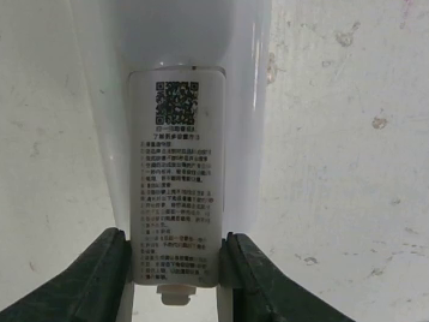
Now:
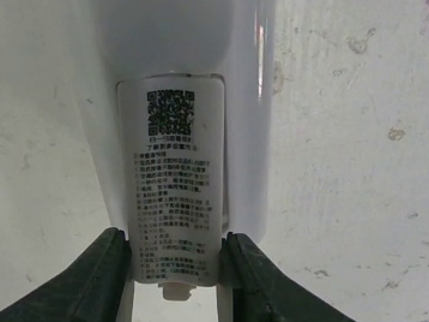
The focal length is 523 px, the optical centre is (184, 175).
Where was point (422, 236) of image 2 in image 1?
[404, 222]
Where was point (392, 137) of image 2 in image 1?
[376, 125]
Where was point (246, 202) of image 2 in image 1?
[243, 192]
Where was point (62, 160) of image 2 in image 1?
[70, 147]
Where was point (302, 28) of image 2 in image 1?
[294, 22]
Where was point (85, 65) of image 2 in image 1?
[96, 55]
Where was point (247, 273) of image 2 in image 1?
on the gripper
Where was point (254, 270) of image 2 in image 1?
on the gripper
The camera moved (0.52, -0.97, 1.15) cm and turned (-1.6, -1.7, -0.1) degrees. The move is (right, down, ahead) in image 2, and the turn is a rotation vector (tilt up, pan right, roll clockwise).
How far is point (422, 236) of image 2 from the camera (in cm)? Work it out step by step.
Match in image 1: (404, 222)
Lens distortion: small
With the camera's turn undone = (404, 222) rotated by (1.6, 1.7, 0.1) degrees = (422, 208)
Shift in y = 208 − 236 = -28 px
Pixels from centre = 208 − 175 = 33 px
Depth = (focal length × move down − pixels from centre × move ahead) / shift = (523 × (-0.97) − 33 × 1.15) / (-28) = (-507.31 − 37.95) / (-28) = -545.26 / (-28) = 19.5 cm
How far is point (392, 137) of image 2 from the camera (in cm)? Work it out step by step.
Match in image 1: (376, 125)
Lens distortion: small
With the camera's turn undone = (376, 125) rotated by (1.6, 1.7, 0.1) degrees = (395, 110)
Shift in y = 110 − 137 = -27 px
Pixels from centre = 110 − 175 = -65 px
Depth = (focal length × move down − pixels from centre × move ahead) / shift = (523 × (-0.97) − (-65) × 1.15) / (-27) = (-507.31 − (-74.75)) / (-27) = -432.56 / (-27) = 16.0 cm
